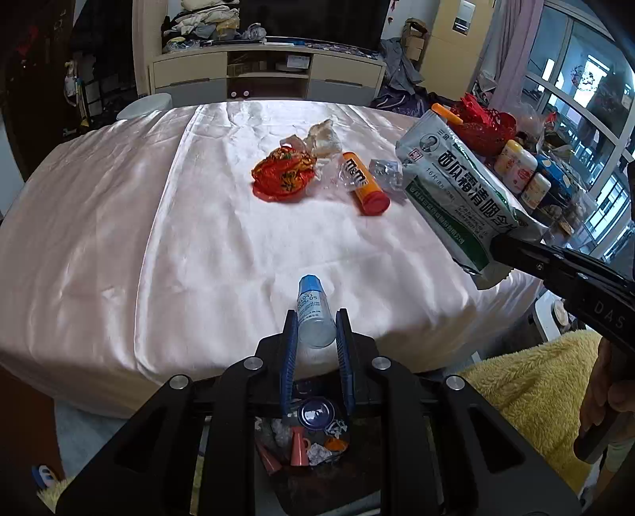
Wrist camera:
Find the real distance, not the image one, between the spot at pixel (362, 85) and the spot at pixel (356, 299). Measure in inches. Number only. 63.9
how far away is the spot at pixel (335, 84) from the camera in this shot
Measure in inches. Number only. 50.1
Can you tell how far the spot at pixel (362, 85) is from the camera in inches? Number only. 51.5
